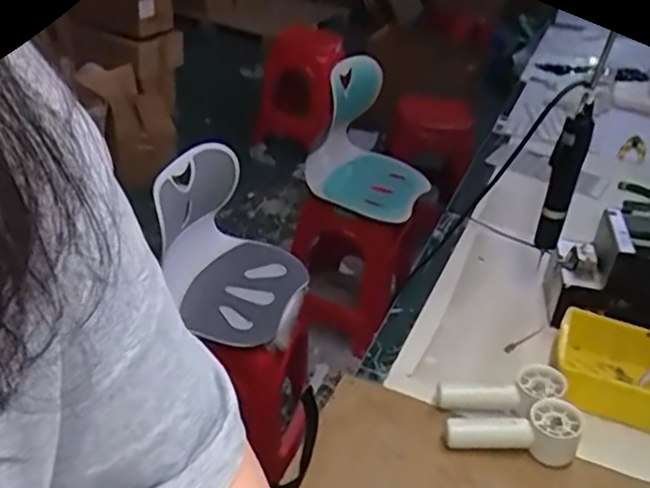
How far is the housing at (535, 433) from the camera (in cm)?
73.5
